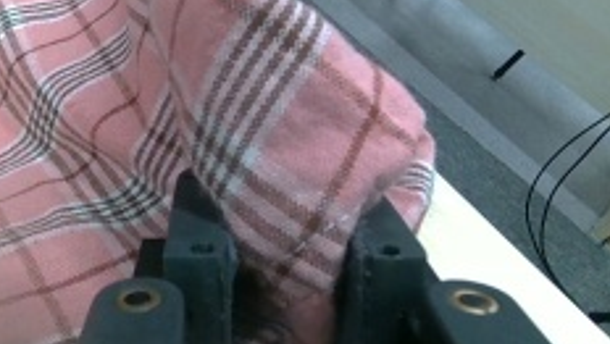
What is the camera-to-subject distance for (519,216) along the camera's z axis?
4.684ft

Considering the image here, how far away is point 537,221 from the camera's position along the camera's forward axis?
4.715 feet

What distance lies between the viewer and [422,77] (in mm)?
1620

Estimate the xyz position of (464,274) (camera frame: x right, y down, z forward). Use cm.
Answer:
(7.6, 5.0, 29.1)

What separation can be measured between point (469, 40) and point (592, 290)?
2.605ft

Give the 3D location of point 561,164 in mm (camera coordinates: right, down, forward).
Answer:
(654, -20, 1592)

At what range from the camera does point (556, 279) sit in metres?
1.342

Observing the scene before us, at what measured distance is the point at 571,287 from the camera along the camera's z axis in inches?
53.09

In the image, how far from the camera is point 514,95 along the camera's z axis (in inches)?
66.86

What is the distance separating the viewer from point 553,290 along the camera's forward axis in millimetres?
310

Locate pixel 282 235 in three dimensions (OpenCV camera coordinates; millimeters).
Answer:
(-3, 9, 78)

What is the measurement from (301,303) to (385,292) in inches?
0.49

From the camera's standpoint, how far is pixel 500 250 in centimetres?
31.2

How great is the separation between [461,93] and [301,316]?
1.632 metres

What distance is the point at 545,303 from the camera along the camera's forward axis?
302 millimetres
